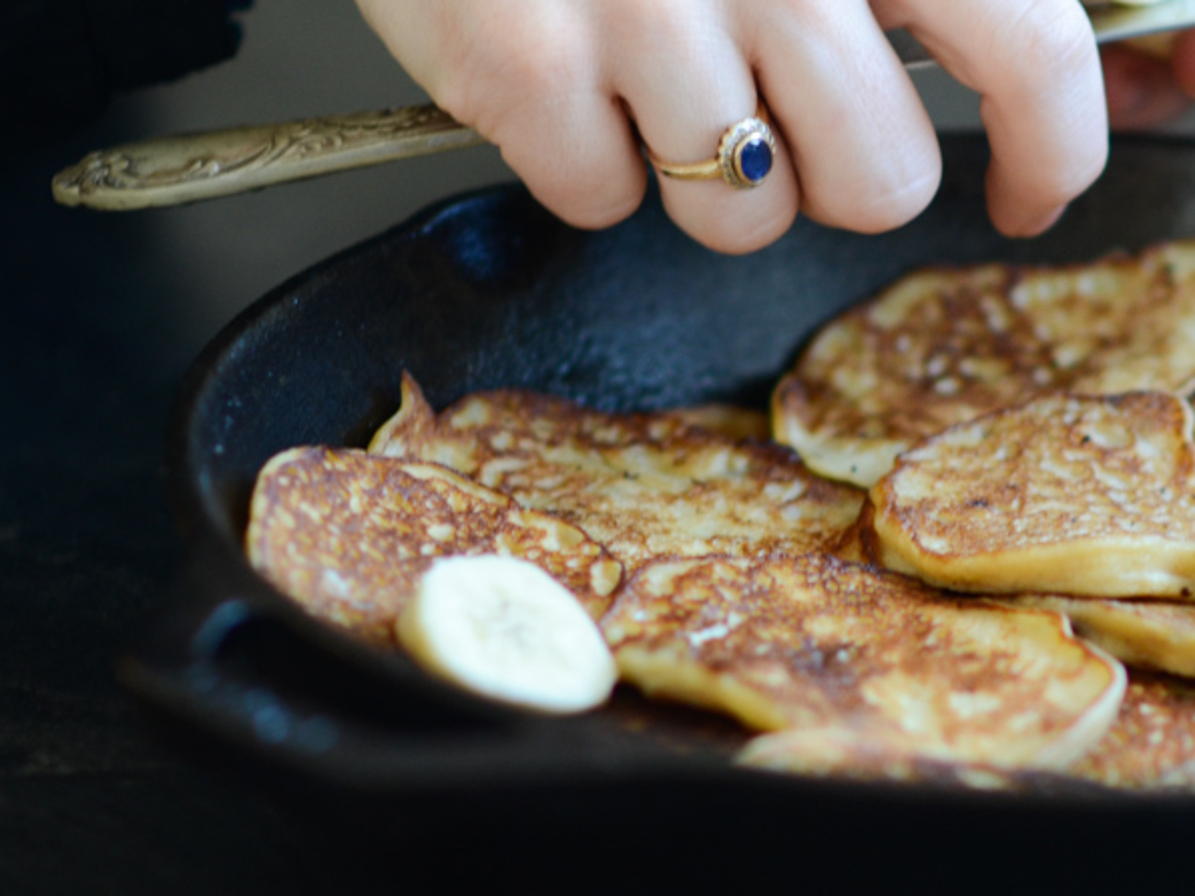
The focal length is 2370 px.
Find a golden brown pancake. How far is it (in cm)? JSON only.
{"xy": [864, 657], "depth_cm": 34.2}
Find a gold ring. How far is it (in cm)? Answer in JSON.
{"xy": [732, 155], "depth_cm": 36.6}
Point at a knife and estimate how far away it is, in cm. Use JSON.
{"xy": [438, 127], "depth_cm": 37.8}
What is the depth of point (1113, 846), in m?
0.28
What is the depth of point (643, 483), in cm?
40.7
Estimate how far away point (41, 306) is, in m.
0.48
